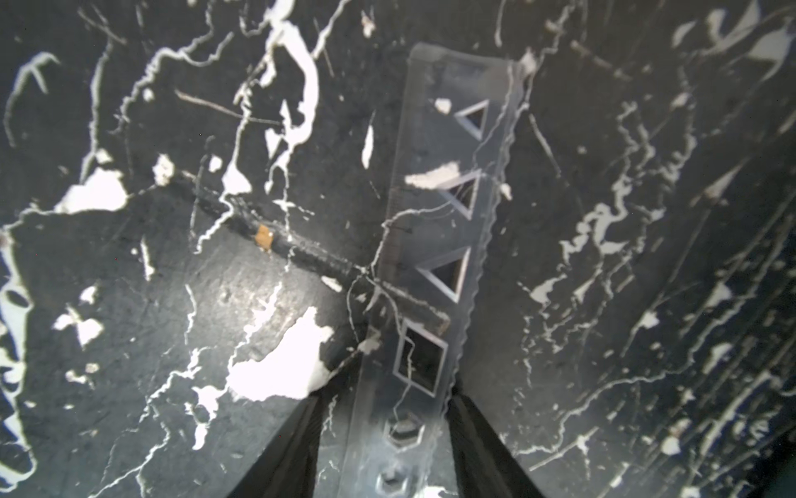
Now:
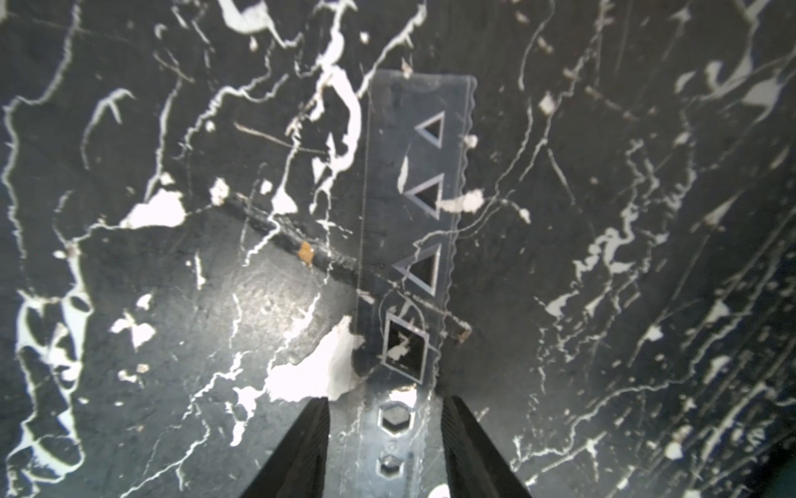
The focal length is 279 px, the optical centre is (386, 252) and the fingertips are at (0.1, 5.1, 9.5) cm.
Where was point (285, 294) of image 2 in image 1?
[242, 283]
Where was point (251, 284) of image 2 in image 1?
[205, 274]
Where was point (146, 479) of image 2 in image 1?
[104, 486]
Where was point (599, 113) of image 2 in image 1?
[586, 72]
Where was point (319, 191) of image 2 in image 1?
[274, 167]
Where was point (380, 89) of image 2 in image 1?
[338, 49]
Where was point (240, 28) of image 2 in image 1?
out of view
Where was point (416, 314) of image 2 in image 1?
[387, 303]
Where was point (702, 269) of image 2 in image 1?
[701, 248]
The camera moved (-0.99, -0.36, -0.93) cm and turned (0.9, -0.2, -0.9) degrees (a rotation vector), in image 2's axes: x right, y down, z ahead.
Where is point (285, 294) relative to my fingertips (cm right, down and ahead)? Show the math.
Match in image 1: (242, 283)
Lens distortion: small
Corrected for the turn = (242, 283) rotated by (-0.9, 0.2, 0.9) degrees = (242, 285)
Disparity in x = 242 − 285 = -43 px
Pixels from centre = 242 − 386 = -144 px
Depth = (focal length × move right − pixels from centre × move ahead) ÷ disparity = (279 × (-0.99) − (-144) × (-0.93)) ÷ (-43) = (-276.21 − 133.92) ÷ (-43) = -410.13 ÷ (-43) = 9.5 cm
Right of the camera = (x − centre x) × depth ÷ focal length = (285 − 386) × 9.5 ÷ 279 = -3.4 cm
Down from the camera = (y − centre y) × depth ÷ focal length = (294 − 252) × 9.5 ÷ 279 = 1.4 cm
From the fingertips = (right, down, depth) − fingertips = (-3.4, 1.4, 9.5) − (0.1, 5.1, 9.5) = (-3.5, -3.7, 0.0) cm
Would the fingertips close on that exact spot? no
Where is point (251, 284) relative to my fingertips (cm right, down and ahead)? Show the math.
Match in image 1: (205, 274)
Lens distortion: small
Corrected for the turn = (205, 274) rotated by (-0.9, 0.2, 0.9) degrees = (206, 276)
Disparity in x = 206 − 251 = -45 px
Pixels from centre = 206 − 386 = -180 px
Depth = (focal length × move right − pixels from centre × move ahead) ÷ disparity = (279 × (-0.99) − (-180) × (-0.93)) ÷ (-45) = (-276.21 − 167.4) ÷ (-45) = -443.61 ÷ (-45) = 9.9 cm
Right of the camera = (x − centre x) × depth ÷ focal length = (251 − 386) × 9.9 ÷ 279 = -4.8 cm
Down from the camera = (y − centre y) × depth ÷ focal length = (284 − 252) × 9.9 ÷ 279 = 1.1 cm
From the fingertips = (right, down, depth) − fingertips = (-4.8, 1.1, 9.9) − (0.1, 5.1, 9.5) = (-4.9, -4.0, 0.4) cm
Would the fingertips close on that exact spot? no
